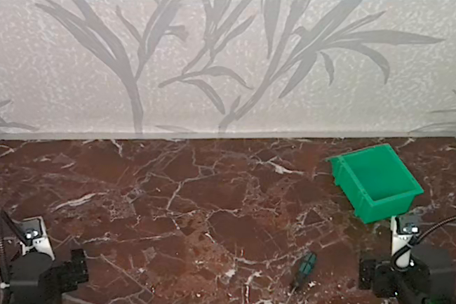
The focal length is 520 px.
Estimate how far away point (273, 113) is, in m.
1.240
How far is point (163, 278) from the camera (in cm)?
100.1
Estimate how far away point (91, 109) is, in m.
1.221
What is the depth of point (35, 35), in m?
1.064
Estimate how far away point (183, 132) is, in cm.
126.9
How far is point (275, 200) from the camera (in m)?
1.124
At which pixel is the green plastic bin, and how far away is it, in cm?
(374, 182), 105.2 cm
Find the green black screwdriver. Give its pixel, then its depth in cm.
(309, 264), 99.7 cm
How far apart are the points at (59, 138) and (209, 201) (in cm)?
40.9
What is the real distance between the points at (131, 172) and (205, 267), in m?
0.299
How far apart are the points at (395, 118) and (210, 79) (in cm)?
46.8
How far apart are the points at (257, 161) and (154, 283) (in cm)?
38.1
